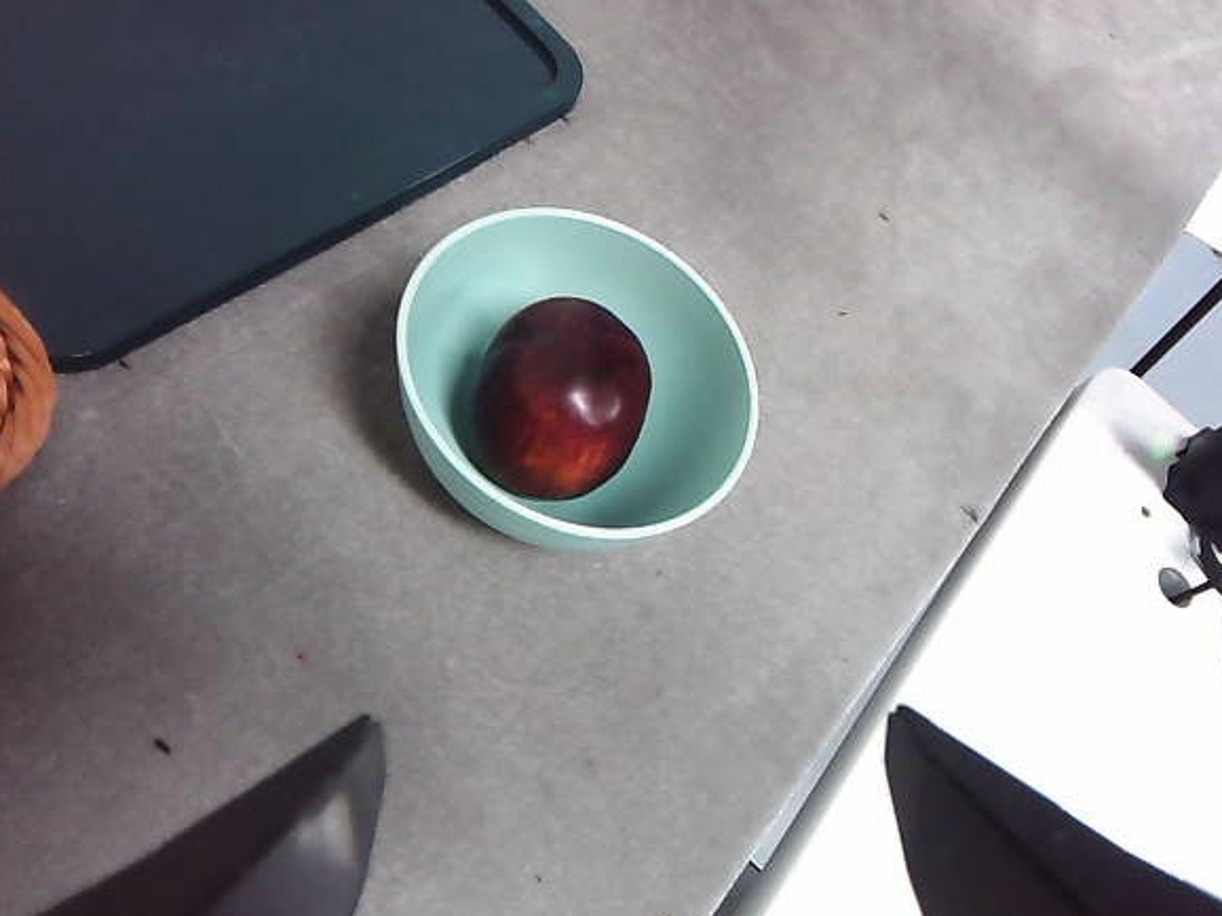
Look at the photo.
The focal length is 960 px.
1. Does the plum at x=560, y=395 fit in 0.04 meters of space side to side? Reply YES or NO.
NO
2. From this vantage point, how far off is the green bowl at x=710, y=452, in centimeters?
The green bowl at x=710, y=452 sits about 34.0 centimeters away.
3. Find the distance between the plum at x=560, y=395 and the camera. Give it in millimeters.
297 millimeters from the camera.
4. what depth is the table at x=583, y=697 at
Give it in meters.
0.318 meters or so.
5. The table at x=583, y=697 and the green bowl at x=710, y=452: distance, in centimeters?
The distance is about 9.6 centimeters.
